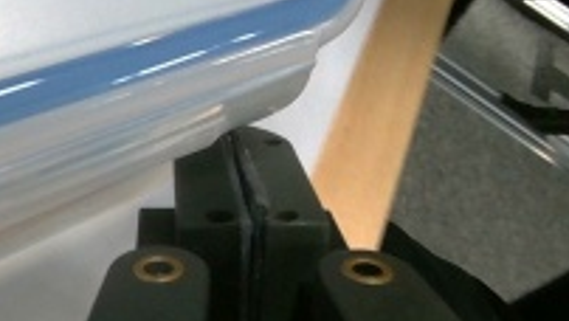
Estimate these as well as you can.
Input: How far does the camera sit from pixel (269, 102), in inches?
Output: 5.6
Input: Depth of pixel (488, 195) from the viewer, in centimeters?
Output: 122.3
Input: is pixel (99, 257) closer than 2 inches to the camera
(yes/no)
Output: No
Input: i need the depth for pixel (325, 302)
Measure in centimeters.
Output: 7.5
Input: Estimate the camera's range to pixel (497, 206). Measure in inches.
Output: 48.0
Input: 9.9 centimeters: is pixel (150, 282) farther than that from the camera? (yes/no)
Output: No
